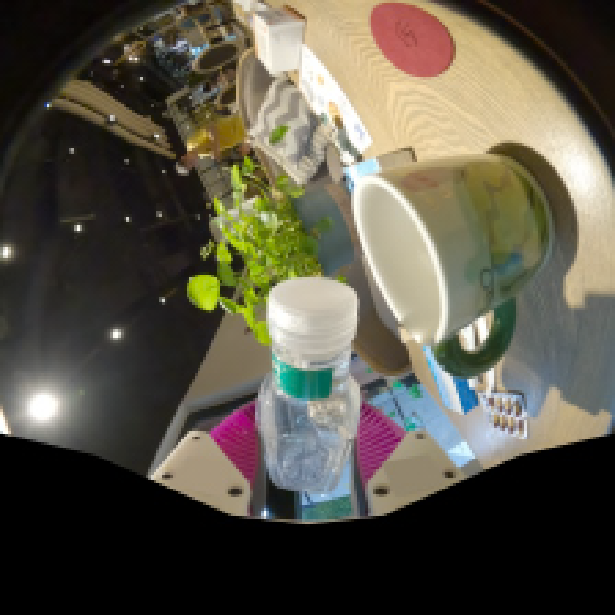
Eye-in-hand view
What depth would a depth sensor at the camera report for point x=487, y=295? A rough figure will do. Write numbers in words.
Seven centimetres

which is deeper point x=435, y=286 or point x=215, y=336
Point x=215, y=336

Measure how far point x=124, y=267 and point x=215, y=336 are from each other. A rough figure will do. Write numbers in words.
One hundred sixty-eight centimetres

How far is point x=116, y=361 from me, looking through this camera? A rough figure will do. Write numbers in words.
One hundred ninety-two centimetres

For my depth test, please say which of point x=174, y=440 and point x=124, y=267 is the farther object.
Point x=124, y=267

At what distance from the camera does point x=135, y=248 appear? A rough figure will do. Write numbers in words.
Two hundred eighty-six centimetres

